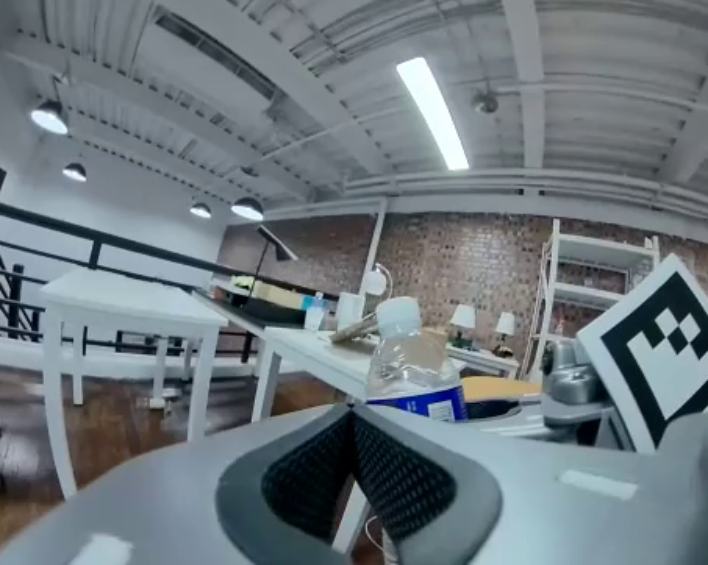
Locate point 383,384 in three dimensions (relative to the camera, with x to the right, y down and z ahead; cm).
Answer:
(1.8, 6.3, 13.6)

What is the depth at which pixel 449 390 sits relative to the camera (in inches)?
4.89

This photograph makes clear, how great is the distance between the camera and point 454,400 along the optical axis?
12.2 cm

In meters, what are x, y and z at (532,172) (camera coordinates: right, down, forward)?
(1.742, -1.083, 1.887)

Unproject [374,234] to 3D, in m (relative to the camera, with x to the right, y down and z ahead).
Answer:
(0.285, -0.669, 3.256)

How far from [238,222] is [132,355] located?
5128 millimetres

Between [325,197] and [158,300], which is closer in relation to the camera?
[158,300]

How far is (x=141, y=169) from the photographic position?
3.792 m

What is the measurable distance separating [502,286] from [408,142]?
1.996 m

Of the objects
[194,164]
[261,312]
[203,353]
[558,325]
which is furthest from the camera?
[194,164]

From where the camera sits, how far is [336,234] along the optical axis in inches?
151.33

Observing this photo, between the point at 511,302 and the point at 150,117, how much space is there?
5531 mm

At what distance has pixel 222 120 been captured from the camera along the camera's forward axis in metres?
2.662

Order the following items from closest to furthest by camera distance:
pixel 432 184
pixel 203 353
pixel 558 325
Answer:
pixel 203 353
pixel 558 325
pixel 432 184

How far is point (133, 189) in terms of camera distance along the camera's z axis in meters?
3.751

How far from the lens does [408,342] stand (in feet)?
0.498

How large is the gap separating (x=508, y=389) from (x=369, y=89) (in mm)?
2611

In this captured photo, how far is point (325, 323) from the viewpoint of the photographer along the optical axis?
1.102 m

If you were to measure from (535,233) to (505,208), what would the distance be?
0.451m

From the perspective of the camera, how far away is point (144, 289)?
0.848m

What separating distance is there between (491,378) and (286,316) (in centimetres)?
97.4

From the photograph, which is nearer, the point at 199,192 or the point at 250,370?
the point at 250,370

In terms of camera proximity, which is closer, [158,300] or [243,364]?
[158,300]
